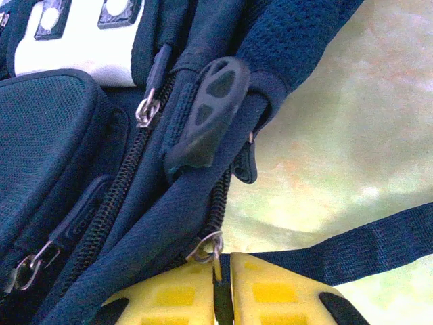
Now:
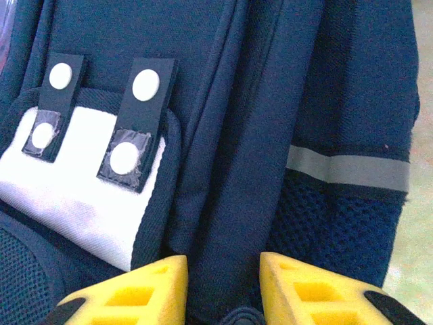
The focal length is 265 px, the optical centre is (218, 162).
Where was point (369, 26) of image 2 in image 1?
out of view
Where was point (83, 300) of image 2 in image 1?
on the gripper
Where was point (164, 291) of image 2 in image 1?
on the gripper
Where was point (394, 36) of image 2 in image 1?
out of view
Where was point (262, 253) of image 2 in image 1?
on the gripper
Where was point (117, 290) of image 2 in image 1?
on the gripper
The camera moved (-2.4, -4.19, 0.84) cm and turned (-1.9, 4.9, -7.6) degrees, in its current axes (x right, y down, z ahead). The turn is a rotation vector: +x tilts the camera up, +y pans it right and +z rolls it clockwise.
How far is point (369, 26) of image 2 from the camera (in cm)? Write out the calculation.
In image 1: out of view, so can't triangulate
Depth by eye ≈ 10.0 cm
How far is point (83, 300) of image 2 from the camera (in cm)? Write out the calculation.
In image 1: it moves with the camera, so can't triangulate
Depth by eye ≈ 6.3 cm
